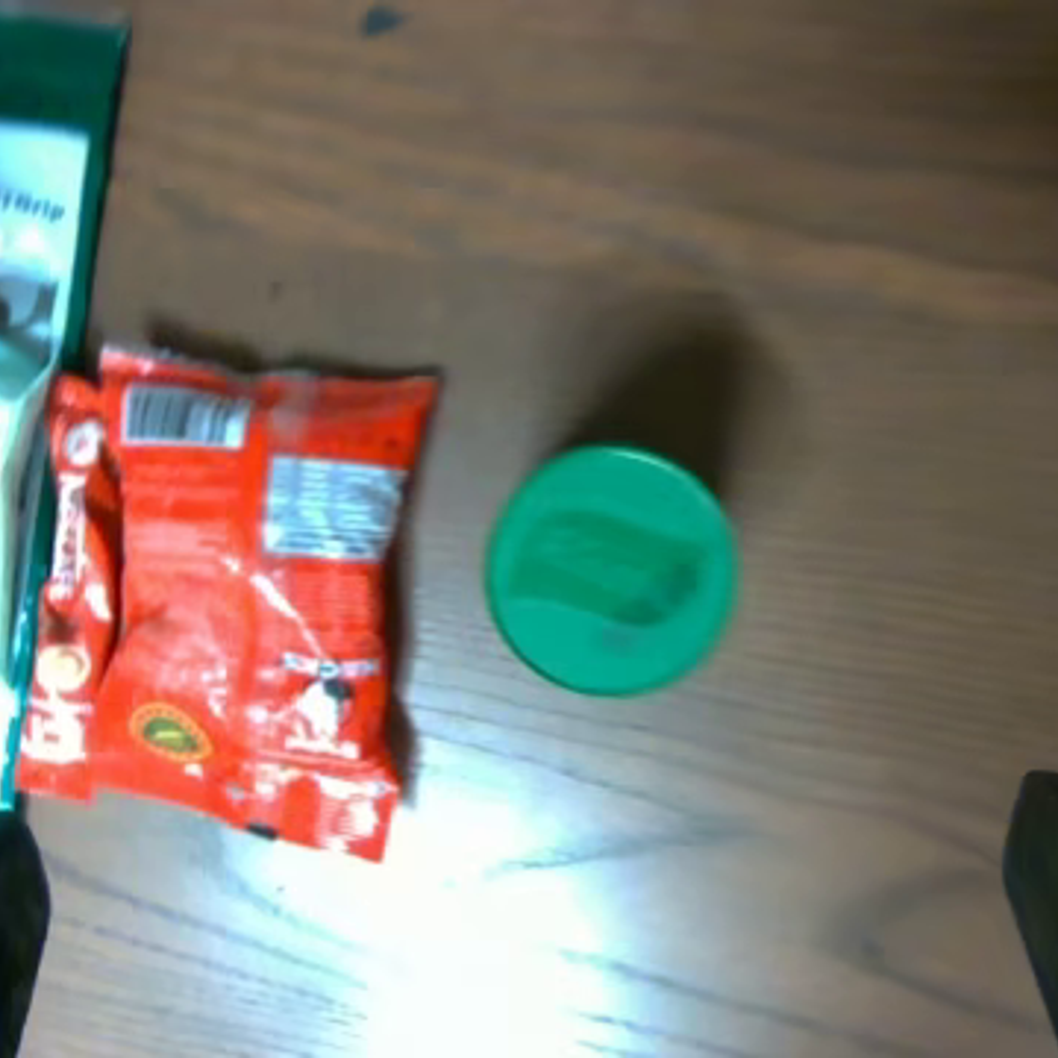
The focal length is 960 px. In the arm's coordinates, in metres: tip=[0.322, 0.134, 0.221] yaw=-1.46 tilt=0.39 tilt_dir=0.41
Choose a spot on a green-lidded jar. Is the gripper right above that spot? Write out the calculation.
Green-lidded jar: at (609, 577)
Spot straight below the gripper: (574, 627)
Error right in the image ~ 0.009 m
Error up in the image ~ 0.013 m
Image right, in the arm's axes = (cos(yaw), sin(yaw)) = (cos(-1.46), sin(-1.46)) = (0.111, -0.994)
Image up, in the arm's axes = (-sin(yaw), cos(yaw)) = (0.994, 0.111)
Move = error right * image right + error up * image up = 0.009 * (0.111, -0.994) + 0.013 * (0.994, 0.111) = (0.014, -0.008) m
Goal = tip + move = (0.322, 0.134) + (0.014, -0.008) = (0.336, 0.126) m
Length of the move = sqrt(0.014**2 + (-0.008)**2) = 0.016 m
Lined up (within 0.02 m)? 0.016 < 0.02, so yes
